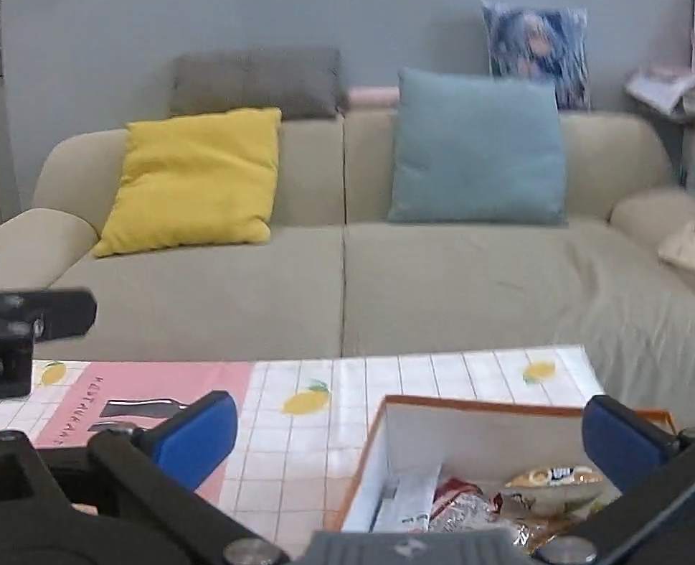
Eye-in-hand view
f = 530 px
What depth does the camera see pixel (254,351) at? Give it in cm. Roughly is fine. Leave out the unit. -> 86
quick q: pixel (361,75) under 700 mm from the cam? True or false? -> false
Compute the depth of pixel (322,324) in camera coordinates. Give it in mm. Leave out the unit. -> 931
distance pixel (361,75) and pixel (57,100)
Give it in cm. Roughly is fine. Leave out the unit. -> 104
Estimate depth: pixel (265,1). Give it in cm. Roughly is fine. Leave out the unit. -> 145
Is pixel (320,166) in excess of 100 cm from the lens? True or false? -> true
